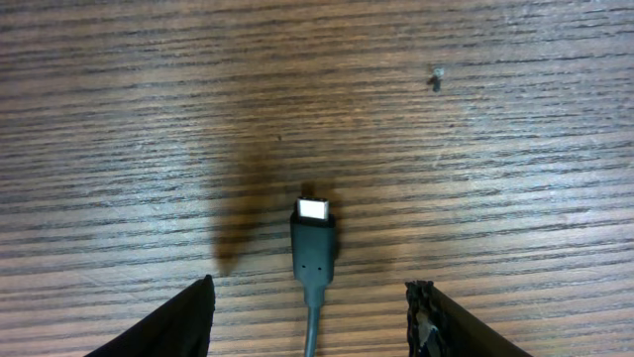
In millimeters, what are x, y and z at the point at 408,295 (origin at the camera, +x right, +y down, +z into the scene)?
(31, 39, 106)

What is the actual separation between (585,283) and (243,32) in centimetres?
13.5

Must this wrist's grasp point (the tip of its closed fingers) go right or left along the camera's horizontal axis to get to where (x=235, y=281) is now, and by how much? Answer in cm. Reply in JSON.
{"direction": "left", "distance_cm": 2.6}

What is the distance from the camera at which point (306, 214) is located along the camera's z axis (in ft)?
0.284

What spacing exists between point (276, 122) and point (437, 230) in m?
0.058

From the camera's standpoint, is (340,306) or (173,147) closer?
(173,147)

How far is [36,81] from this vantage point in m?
0.071

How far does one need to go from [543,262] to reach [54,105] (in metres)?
0.146

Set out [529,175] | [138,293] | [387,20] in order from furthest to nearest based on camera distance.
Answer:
[138,293]
[529,175]
[387,20]

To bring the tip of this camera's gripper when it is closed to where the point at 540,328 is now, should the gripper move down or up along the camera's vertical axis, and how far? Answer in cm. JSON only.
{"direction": "down", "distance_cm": 2.4}

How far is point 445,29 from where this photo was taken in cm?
6.7

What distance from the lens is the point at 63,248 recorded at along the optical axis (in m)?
0.096

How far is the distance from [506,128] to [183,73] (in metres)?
0.078

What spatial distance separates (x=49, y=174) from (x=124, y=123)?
0.027 metres

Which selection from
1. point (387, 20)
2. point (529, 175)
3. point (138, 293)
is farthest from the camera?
point (138, 293)

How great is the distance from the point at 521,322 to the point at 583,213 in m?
0.052

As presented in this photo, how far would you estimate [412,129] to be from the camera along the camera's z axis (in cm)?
7.9

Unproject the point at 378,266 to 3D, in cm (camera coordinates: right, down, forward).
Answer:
(2.1, 2.8, 10.3)

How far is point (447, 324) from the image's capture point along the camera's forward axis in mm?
71

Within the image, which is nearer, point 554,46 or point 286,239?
point 554,46

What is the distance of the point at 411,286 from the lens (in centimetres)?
10.1

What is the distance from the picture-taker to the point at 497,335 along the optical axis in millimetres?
63

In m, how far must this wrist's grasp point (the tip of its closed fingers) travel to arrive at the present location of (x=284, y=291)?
0.017

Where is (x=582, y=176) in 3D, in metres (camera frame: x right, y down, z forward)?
(0.074, 0.000, 0.088)

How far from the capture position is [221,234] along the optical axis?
3.73 inches

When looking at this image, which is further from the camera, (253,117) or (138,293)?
(138,293)

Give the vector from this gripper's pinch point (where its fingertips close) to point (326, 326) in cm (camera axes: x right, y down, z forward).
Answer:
(0.5, 2.1, 2.4)
